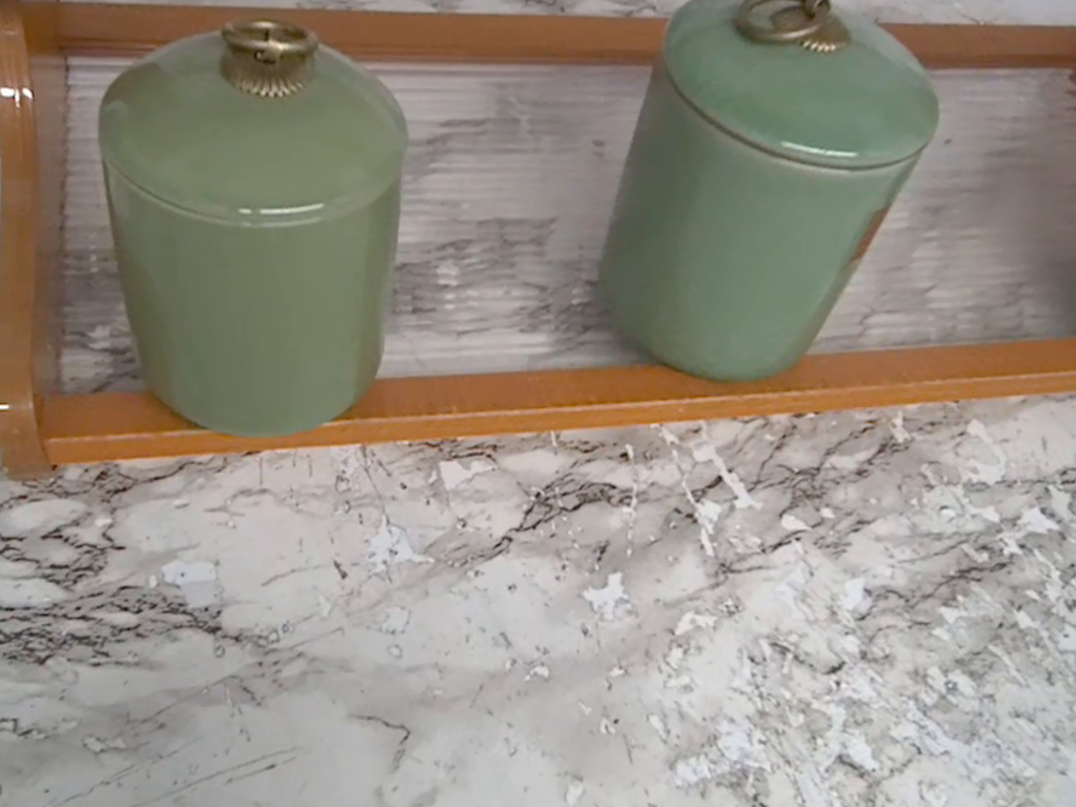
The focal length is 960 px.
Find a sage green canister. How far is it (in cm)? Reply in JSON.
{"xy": [794, 107], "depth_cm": 25.2}
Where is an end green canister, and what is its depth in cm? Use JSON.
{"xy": [251, 132], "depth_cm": 22.1}
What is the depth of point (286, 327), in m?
0.243
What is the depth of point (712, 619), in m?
0.294
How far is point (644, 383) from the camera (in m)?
0.308
